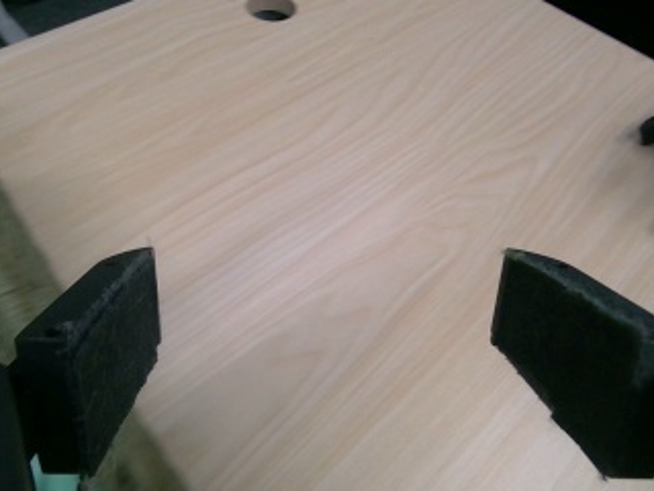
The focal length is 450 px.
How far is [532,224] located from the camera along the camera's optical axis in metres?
0.330

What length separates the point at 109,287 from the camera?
0.241 feet

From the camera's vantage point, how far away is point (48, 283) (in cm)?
21.1

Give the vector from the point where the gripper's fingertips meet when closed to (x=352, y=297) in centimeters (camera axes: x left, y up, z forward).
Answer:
(-1.6, -2.5, 16.3)

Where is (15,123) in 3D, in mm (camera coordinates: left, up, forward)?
(235, 92, 313)

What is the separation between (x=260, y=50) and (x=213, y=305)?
0.822ft

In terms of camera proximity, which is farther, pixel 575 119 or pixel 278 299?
pixel 575 119

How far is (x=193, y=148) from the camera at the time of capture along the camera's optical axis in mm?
322

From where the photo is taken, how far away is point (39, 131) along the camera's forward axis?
1.023 ft

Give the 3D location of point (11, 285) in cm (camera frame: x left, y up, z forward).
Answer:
(9.9, -1.2, 13.0)

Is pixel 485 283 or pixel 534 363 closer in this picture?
pixel 534 363

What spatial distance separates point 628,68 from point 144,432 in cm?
52.0

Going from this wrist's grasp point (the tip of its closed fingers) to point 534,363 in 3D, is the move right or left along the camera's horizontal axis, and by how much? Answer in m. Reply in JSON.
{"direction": "right", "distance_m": 0.040}

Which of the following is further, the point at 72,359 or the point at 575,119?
the point at 575,119

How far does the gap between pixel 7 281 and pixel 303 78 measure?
0.305 meters

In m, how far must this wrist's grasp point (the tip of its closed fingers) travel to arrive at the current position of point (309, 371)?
0.150

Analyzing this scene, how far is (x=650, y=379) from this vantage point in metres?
0.067

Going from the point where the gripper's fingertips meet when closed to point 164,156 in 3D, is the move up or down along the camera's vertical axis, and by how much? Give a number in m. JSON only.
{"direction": "up", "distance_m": 0.073}

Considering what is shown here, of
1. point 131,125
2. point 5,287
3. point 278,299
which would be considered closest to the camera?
point 5,287

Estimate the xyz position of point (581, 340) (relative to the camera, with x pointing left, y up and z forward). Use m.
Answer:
(-0.042, -0.016, 0.077)

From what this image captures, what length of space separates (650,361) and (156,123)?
1.103 ft

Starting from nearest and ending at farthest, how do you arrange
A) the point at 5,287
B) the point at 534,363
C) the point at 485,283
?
the point at 534,363
the point at 5,287
the point at 485,283

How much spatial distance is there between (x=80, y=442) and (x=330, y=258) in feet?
0.757

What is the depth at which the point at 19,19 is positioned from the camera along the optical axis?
4.562ft

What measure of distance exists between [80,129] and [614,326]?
1.150 feet

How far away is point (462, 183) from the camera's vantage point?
1.120ft

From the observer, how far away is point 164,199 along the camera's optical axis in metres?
0.295
